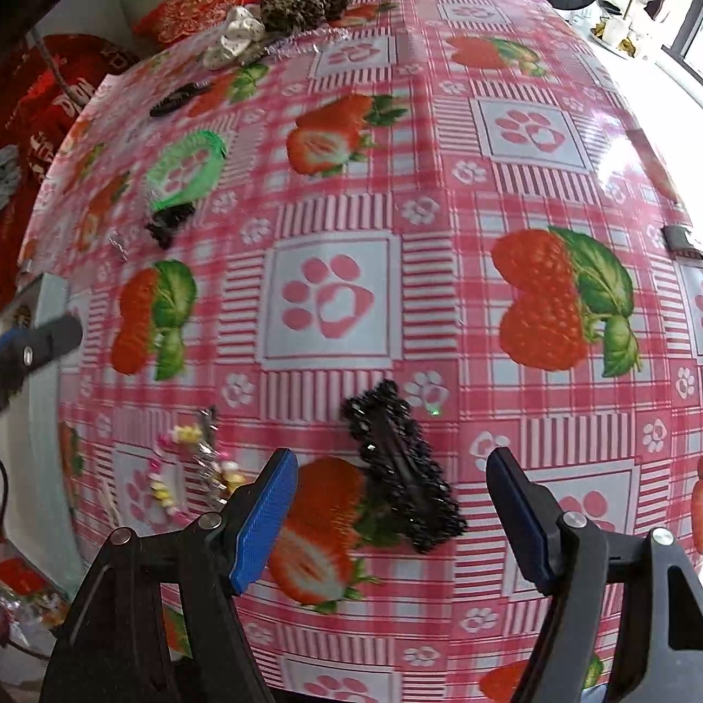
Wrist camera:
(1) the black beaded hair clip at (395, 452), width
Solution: 2.8 cm
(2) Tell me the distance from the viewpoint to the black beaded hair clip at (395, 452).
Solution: 14.1 cm
